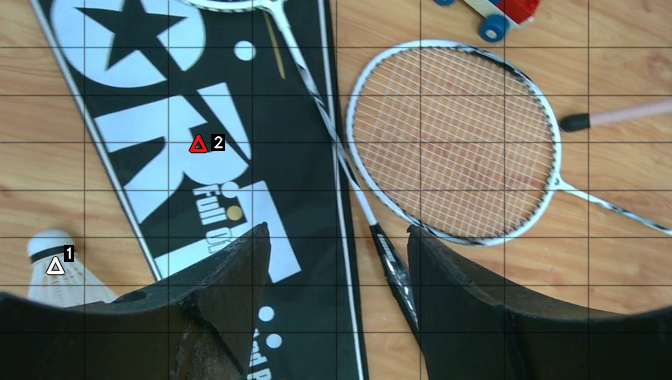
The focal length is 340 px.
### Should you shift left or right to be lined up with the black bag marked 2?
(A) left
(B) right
(A) left

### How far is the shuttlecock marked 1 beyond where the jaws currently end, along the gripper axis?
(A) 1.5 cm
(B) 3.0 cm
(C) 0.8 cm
(B) 3.0 cm

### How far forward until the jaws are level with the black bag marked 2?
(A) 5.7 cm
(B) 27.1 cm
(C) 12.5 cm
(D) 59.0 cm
(C) 12.5 cm

